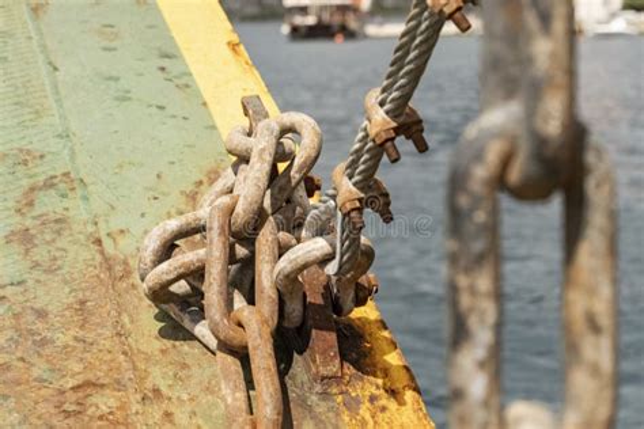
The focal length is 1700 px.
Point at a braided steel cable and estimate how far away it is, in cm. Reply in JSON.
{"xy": [393, 112], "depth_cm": 161.9}
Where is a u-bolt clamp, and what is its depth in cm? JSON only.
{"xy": [393, 128], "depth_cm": 161.3}
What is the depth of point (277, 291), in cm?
172.4
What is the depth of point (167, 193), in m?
1.929
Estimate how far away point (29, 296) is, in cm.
177.9
